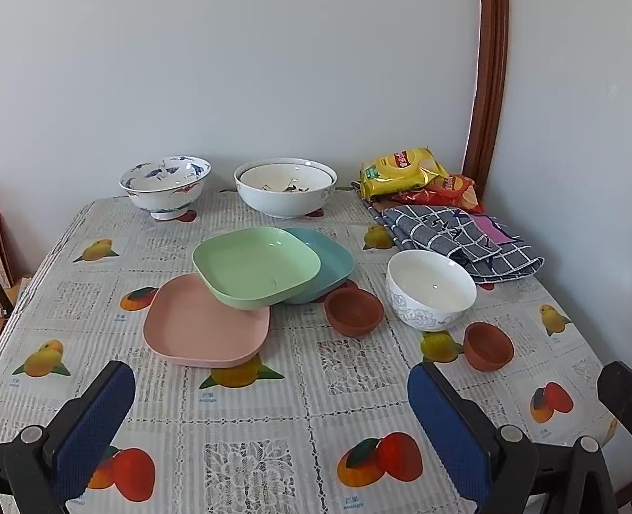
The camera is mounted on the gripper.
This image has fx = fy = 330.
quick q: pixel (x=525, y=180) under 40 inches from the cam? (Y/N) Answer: Y
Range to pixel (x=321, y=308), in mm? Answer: about 424 millimetres
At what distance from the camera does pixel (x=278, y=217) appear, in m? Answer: about 0.597 metres
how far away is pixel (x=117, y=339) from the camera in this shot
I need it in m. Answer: about 0.335 metres
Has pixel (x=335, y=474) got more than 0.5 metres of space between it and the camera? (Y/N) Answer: N
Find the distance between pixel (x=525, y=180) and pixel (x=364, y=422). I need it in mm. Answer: about 695 millimetres
